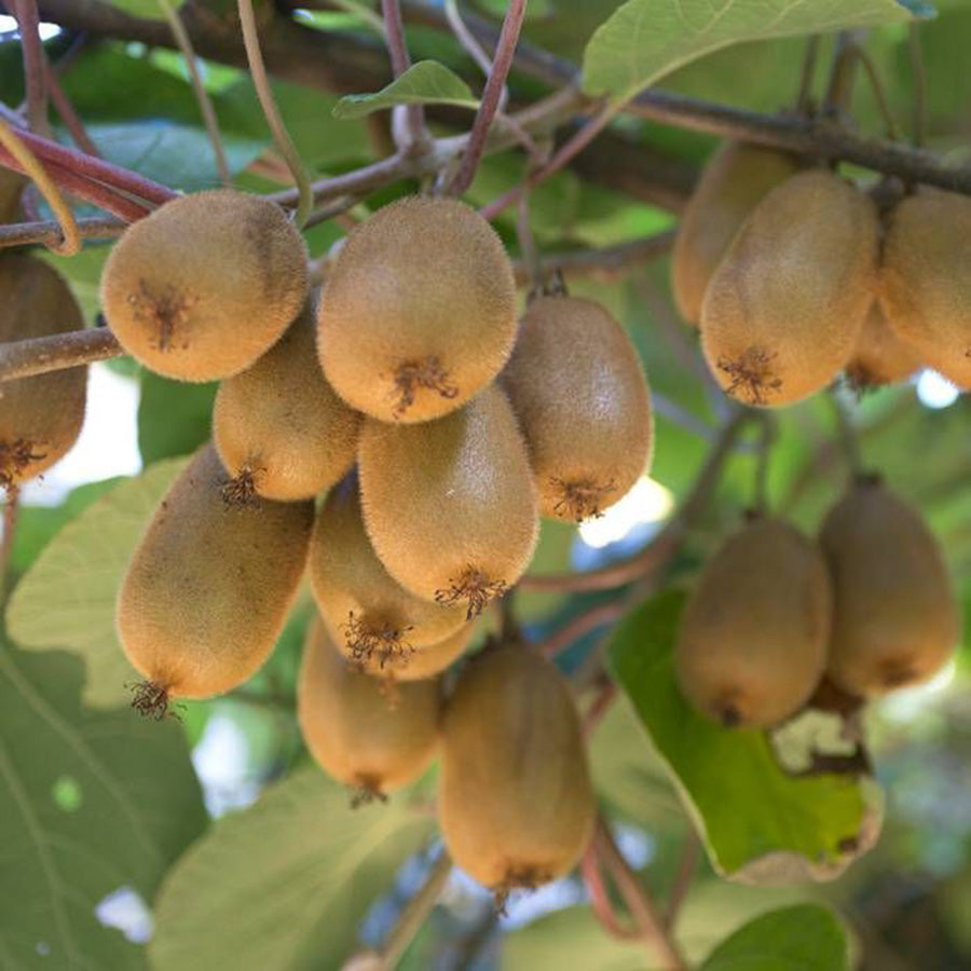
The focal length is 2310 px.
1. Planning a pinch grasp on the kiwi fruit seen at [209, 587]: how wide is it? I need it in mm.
41 mm.
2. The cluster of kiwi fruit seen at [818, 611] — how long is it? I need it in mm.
94 mm.
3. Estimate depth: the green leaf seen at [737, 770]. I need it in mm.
751 mm.
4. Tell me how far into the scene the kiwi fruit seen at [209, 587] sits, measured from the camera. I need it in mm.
580 mm.
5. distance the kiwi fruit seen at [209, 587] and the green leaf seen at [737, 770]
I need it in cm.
23.8 cm.
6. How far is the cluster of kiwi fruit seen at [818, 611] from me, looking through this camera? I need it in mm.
732 mm.
